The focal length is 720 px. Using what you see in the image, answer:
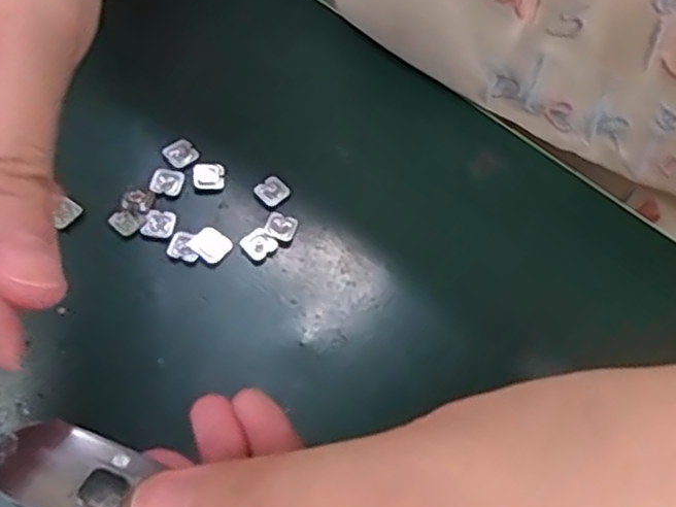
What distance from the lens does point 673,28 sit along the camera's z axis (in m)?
0.208

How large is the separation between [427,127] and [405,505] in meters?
0.179

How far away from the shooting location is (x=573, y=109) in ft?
0.826

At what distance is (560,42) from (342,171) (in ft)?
0.292

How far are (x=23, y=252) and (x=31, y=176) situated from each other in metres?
0.015

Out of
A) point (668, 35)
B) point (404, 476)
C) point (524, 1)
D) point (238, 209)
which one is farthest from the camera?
point (238, 209)

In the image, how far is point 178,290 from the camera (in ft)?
0.794

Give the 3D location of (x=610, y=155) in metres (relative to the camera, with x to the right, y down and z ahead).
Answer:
(0.102, -0.037, 0.258)

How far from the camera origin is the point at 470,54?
0.262m

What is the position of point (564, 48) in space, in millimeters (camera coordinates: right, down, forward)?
(76, -69, 234)

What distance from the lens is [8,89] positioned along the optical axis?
139 millimetres

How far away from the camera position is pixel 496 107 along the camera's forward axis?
0.276 meters

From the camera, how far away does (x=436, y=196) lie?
0.264m

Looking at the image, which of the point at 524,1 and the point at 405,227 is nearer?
the point at 524,1

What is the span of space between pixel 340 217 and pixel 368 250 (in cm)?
1.5

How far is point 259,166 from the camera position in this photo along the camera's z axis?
264 millimetres

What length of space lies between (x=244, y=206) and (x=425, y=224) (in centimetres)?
6.5

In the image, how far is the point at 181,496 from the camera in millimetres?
146

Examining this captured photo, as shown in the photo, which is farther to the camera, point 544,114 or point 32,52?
point 544,114

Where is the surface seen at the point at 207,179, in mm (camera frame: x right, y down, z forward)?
(-45, -26, 259)

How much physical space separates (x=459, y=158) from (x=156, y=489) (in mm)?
168

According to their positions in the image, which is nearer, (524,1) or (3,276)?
(3,276)

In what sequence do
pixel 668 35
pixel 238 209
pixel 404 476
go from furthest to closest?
pixel 238 209
pixel 668 35
pixel 404 476
